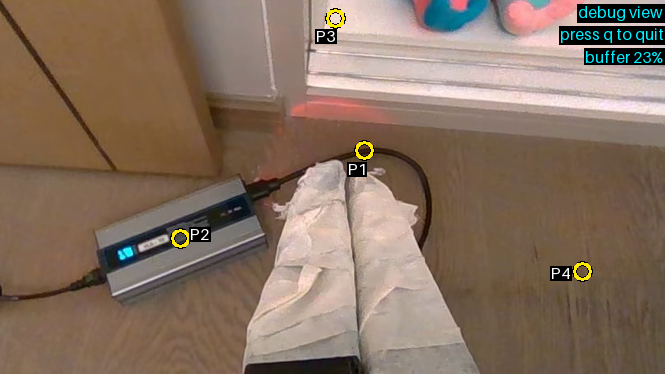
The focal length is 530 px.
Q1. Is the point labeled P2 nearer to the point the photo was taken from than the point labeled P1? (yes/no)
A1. Yes

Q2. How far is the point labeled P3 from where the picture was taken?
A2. It's roughly 85.3 centimeters from the lens.

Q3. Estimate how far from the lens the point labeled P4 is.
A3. It's roughly 77.2 centimeters from the lens.

